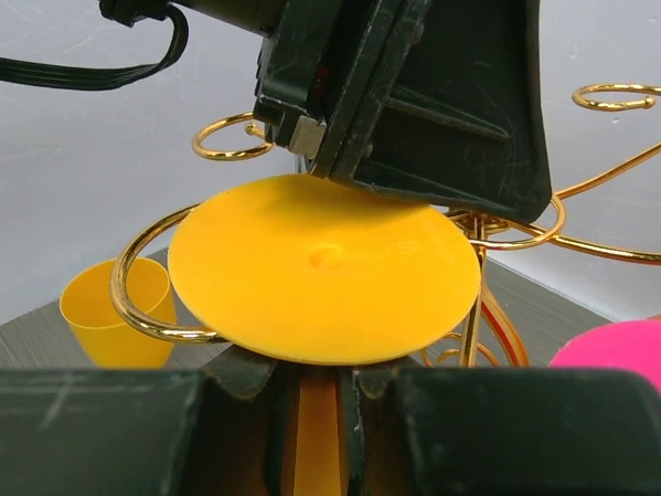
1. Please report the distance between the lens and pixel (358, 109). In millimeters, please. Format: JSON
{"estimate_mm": 104}
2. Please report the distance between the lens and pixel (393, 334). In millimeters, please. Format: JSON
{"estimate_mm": 91}
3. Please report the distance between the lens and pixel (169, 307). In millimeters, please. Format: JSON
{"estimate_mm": 355}
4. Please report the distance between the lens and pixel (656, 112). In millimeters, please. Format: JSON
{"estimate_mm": 465}
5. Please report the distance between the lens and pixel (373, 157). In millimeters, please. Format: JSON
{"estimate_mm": 122}
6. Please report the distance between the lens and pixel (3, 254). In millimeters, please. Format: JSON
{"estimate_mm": 545}
